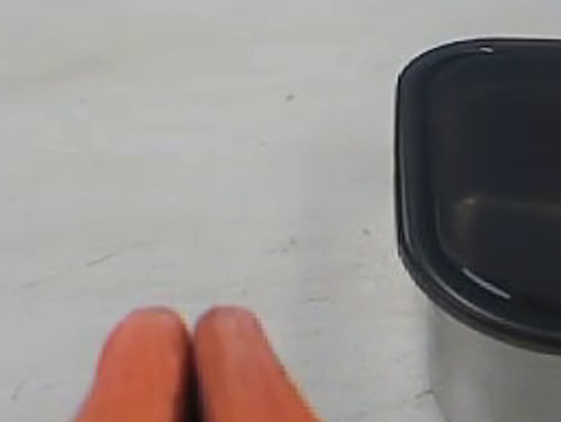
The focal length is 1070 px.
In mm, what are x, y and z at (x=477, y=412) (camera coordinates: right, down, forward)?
(56, 58, 326)

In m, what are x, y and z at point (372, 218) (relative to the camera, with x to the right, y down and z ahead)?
(0.035, 0.003, 0.420)

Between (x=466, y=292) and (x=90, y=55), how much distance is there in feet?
0.892

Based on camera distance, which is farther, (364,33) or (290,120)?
(364,33)

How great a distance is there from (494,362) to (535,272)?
29mm

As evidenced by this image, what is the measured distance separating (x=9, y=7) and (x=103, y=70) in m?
0.083

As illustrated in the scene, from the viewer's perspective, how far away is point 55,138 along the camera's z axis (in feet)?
1.486

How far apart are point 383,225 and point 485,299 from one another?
126mm

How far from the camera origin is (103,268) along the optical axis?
1.280 feet

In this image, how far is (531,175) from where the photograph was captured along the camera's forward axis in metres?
0.321

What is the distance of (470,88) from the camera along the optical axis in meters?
0.364

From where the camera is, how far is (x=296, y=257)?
1.312ft

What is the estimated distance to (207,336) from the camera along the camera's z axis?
0.110 m

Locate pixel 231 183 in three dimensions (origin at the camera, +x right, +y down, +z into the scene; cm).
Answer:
(-2.0, -1.1, 43.3)

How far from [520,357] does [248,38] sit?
27.5cm

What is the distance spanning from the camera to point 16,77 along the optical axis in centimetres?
48.9

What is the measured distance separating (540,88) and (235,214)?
12.4 cm

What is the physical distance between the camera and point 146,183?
43.0 centimetres

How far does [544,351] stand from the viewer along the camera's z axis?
28.4cm
